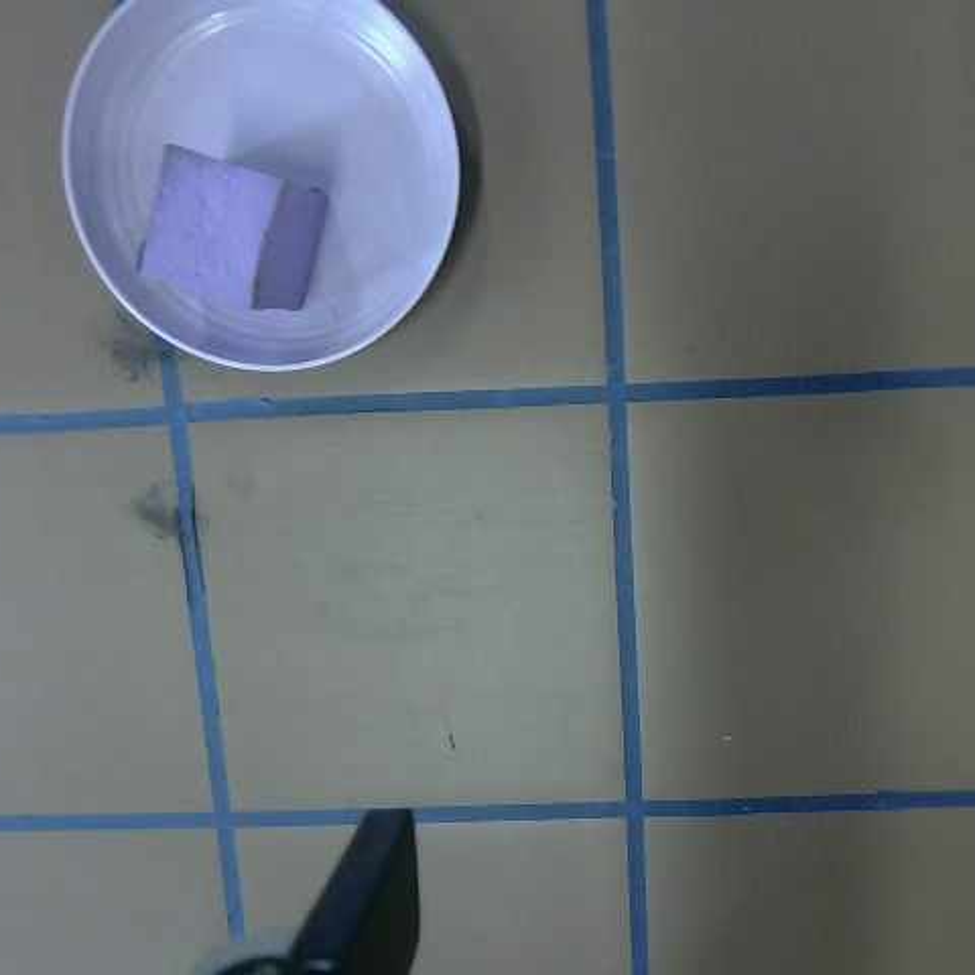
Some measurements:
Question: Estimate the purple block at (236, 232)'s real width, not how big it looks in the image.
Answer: About 7.7 centimeters across.

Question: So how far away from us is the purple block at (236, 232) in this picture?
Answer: 43.2 centimeters from the camera.

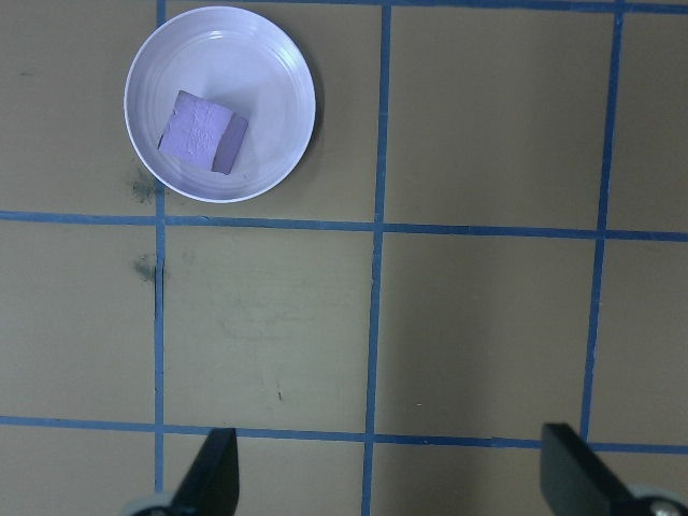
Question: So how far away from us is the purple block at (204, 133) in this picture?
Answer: 47.7 centimeters from the camera.

